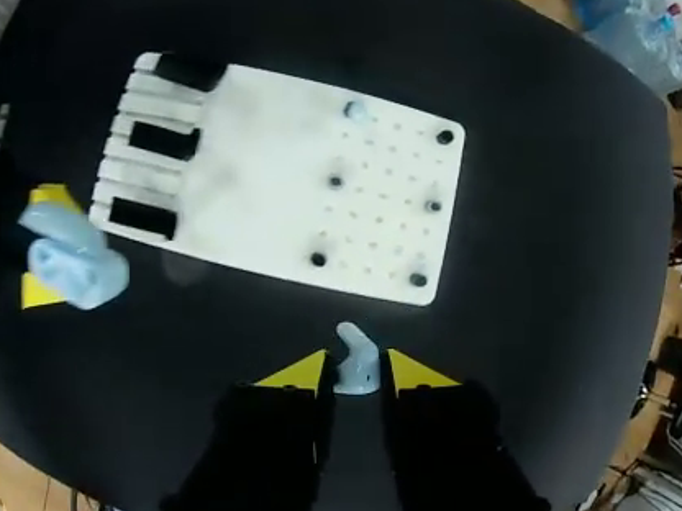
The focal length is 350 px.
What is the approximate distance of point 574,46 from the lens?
0.938ft

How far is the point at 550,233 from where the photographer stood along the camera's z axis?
29.1 cm

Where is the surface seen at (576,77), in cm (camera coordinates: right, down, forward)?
(26.4, -19.9, 28.7)

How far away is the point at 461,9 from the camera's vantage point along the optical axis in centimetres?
26.8

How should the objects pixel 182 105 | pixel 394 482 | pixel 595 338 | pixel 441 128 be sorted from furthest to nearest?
pixel 595 338 > pixel 394 482 > pixel 441 128 > pixel 182 105

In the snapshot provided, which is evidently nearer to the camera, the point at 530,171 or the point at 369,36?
the point at 369,36

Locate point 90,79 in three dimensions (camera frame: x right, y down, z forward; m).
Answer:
(-0.240, -0.156, 0.230)

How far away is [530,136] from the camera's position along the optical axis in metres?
0.282

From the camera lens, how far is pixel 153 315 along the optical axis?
254mm

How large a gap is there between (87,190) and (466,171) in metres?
0.331

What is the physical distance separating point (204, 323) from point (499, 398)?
0.915 ft

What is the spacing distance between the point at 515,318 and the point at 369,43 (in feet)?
0.932

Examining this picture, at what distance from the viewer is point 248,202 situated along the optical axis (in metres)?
0.253

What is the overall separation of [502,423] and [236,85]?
40.0 centimetres

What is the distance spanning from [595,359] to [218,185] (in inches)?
16.96

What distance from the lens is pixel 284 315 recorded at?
0.267m

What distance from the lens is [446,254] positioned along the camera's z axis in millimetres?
279

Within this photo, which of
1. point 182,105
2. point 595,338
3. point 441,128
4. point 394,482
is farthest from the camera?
point 595,338

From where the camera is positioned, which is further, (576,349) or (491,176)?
(576,349)

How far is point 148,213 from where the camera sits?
8.82 inches

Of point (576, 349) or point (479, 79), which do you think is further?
point (576, 349)

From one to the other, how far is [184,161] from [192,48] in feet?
0.351

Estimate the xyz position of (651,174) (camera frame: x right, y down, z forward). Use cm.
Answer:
(40.8, -9.9, 31.1)
